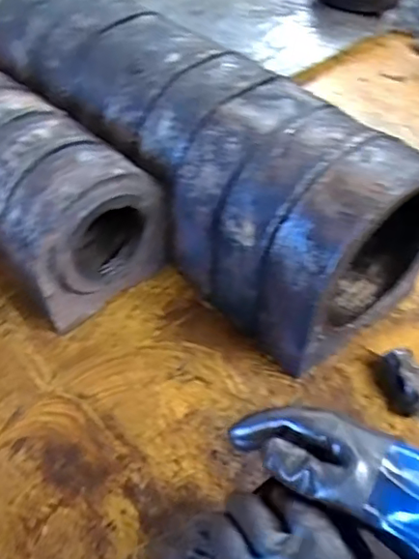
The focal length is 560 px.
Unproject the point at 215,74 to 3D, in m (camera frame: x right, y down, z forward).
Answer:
(0.009, -0.317, 0.880)

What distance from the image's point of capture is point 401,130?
1.329 metres

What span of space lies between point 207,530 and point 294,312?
367 mm

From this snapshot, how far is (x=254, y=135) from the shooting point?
0.782 meters

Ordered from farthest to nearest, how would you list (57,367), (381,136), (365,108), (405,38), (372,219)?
(405,38), (365,108), (57,367), (381,136), (372,219)

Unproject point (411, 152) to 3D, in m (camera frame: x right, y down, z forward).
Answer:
(0.266, -0.167, 0.763)

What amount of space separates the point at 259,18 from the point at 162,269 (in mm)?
1039

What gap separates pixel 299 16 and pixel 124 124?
0.990 metres

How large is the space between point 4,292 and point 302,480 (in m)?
0.716

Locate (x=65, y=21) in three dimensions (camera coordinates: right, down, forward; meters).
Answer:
(-0.266, -0.474, 1.027)

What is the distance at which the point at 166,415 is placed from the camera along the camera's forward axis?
2.705ft

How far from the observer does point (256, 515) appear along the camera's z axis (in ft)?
1.407

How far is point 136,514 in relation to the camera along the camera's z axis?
726mm

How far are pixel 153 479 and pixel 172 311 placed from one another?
295 mm

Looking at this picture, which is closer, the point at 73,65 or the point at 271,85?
the point at 271,85

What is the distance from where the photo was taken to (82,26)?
3.275 ft

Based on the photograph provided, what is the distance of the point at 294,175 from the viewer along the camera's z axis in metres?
0.739

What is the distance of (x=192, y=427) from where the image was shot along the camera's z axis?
32.03 inches

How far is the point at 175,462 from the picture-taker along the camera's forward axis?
30.71 inches

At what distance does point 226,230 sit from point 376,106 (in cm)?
80.6

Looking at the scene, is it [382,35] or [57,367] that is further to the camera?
[382,35]

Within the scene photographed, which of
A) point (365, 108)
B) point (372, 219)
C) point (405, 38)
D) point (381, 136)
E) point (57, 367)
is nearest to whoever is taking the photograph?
point (372, 219)

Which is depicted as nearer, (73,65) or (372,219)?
(372,219)
